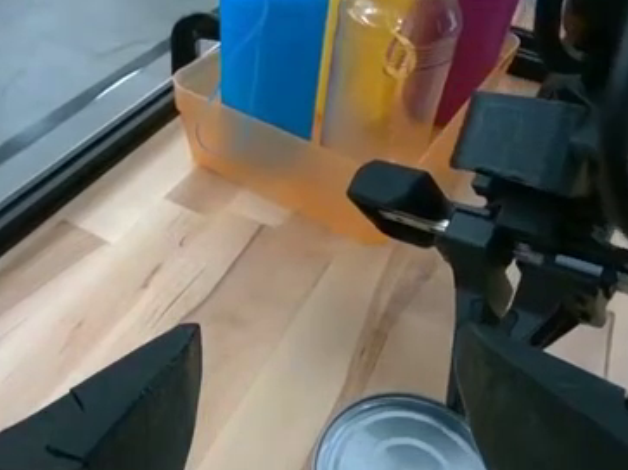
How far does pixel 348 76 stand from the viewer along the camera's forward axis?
0.373 metres

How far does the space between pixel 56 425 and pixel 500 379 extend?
0.216 ft

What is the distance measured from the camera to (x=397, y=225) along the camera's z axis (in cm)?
32.7

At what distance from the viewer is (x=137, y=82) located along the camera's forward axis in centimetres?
212.9

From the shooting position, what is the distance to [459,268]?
26.8 cm

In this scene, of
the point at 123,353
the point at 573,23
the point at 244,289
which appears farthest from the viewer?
the point at 244,289

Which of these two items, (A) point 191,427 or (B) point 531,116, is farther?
(B) point 531,116

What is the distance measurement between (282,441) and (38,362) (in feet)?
0.459

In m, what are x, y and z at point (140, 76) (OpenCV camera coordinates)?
(-0.679, -0.619, 2.162)

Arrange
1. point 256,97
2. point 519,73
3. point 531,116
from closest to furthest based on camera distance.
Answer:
point 531,116 → point 256,97 → point 519,73

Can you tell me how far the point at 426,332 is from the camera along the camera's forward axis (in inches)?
13.38

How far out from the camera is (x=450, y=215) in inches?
11.95

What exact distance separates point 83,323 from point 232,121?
17.4 centimetres

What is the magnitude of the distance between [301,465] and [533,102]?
19.4cm

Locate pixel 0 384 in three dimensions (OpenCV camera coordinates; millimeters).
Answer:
(-166, 79, 284)

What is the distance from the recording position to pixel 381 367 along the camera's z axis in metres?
0.319

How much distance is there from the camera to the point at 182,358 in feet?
0.288

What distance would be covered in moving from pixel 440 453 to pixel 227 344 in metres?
0.130

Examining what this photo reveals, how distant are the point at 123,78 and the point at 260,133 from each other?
6.442 ft

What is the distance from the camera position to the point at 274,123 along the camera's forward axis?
0.409 metres

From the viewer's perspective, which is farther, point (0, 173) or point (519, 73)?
point (0, 173)

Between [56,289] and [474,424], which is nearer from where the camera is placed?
[474,424]

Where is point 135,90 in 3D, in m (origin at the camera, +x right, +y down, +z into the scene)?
(-0.675, -0.545, 2.088)
